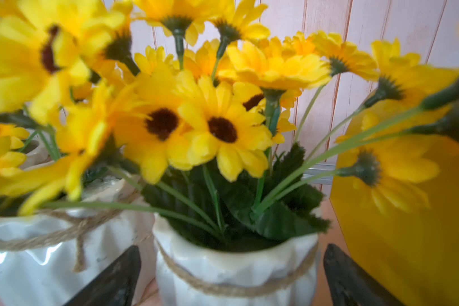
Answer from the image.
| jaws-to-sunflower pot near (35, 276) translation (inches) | left by 4, down by 0 and back by 0 |
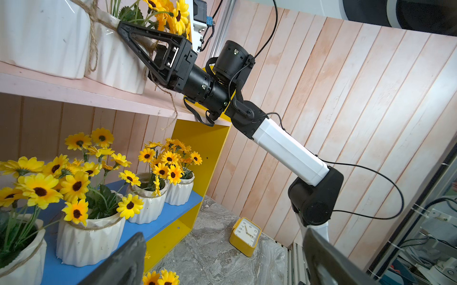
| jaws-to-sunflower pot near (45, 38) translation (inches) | left by 6, up by 4 and forward by 4 |
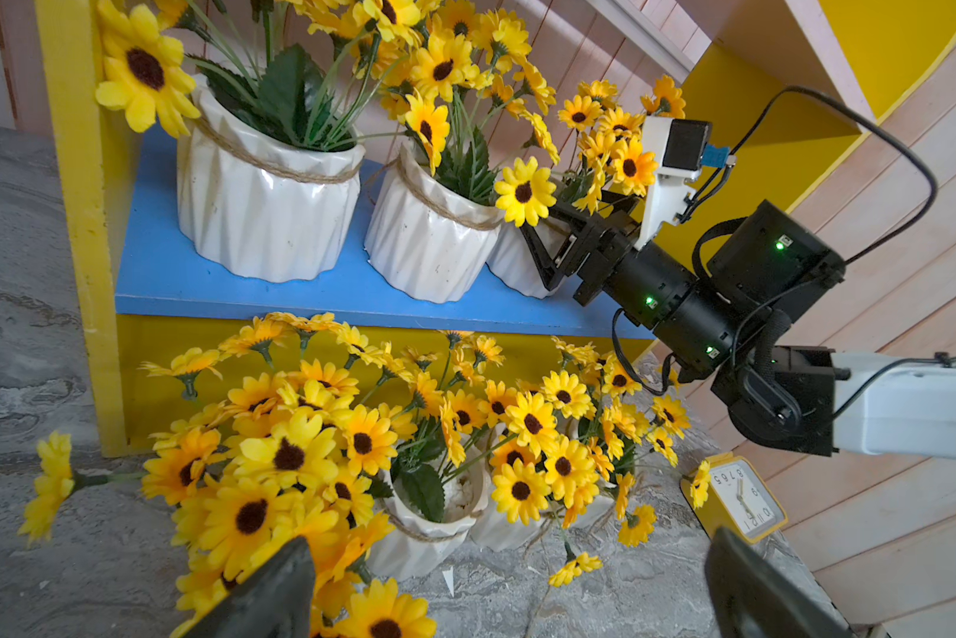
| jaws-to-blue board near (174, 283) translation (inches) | left by 7, up by 0 and forward by 5 |
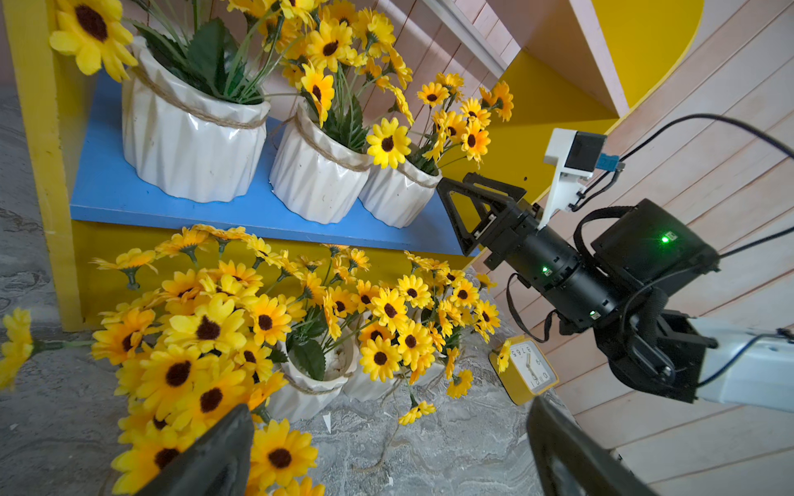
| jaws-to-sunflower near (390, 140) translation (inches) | left by 0, up by 2 and forward by 7 |
